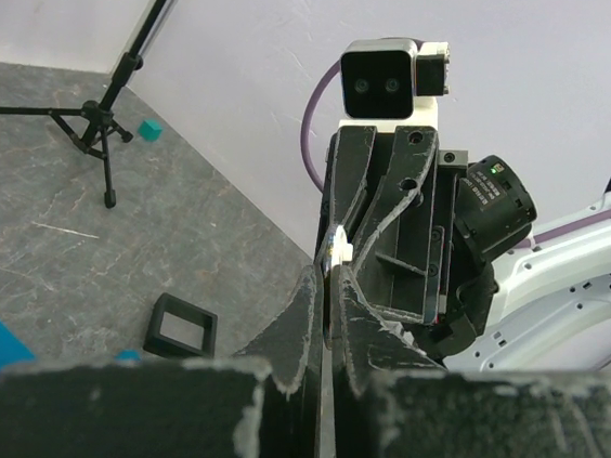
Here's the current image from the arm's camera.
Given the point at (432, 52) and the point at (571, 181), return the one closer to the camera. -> The point at (432, 52)
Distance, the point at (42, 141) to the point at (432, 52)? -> 21.6 inches
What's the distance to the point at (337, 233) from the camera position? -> 6.8 inches
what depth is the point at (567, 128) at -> 27.1 inches
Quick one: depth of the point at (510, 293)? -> 14.5 inches
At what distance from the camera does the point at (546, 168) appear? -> 27.9 inches
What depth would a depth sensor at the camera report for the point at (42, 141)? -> 24.5 inches
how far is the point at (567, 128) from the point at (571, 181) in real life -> 3.3 inches
